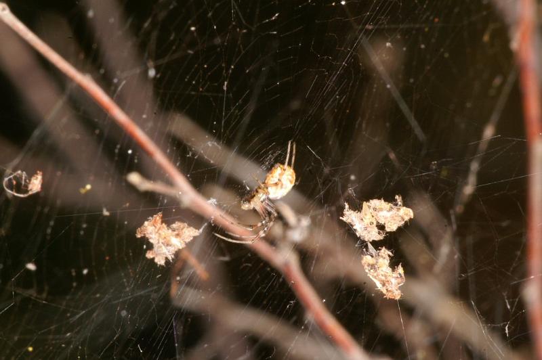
At full length, the debris caught in web at column 376, row 230 measures close to 12 millimetres.
The 3D distance between the spider at column 265, row 197 and the debris caught in web at column 376, row 230 comes to 14 millimetres.
In camera coordinates, the spider at column 265, row 197 has a depth of 52 millimetres.
